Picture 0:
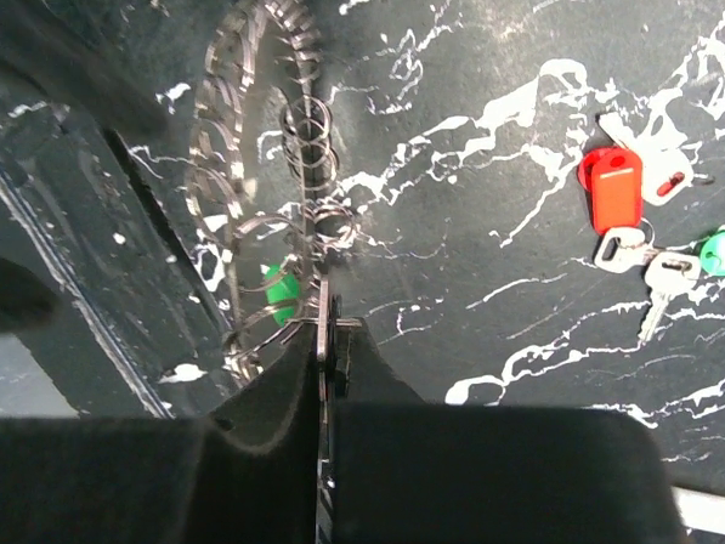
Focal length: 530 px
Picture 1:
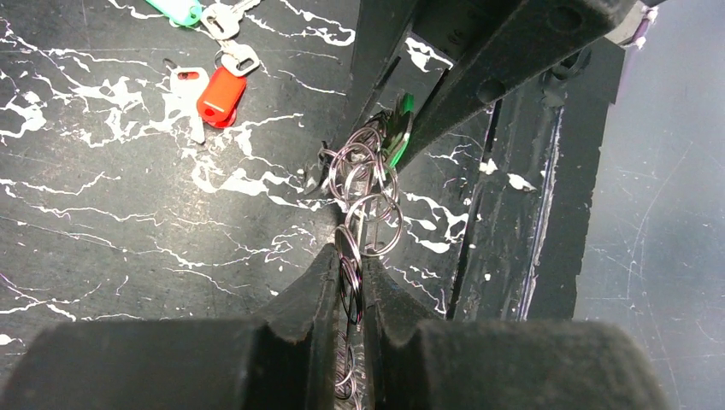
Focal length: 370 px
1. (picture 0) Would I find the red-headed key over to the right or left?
right
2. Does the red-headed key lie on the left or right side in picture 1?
left
